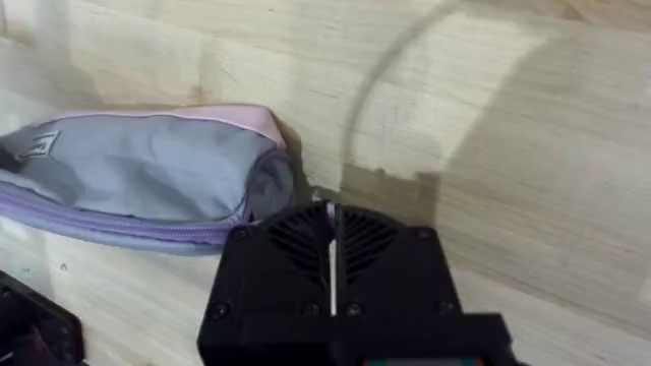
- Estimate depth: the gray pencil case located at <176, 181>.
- ~0.202 m
